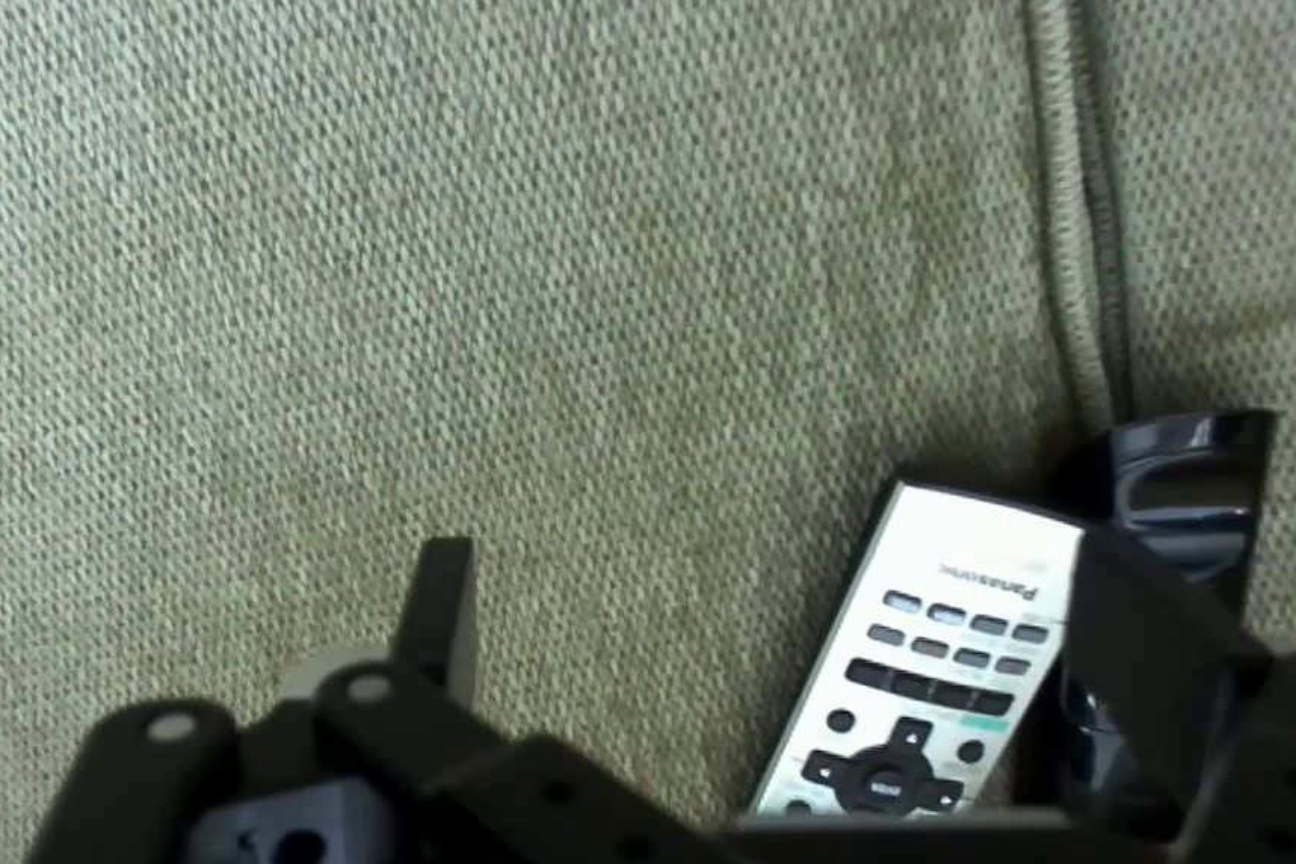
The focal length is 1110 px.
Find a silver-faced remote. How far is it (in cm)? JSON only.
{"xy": [943, 644], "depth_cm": 24.4}
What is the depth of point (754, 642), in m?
0.27
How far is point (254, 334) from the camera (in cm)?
24.5
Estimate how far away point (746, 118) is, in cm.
23.0
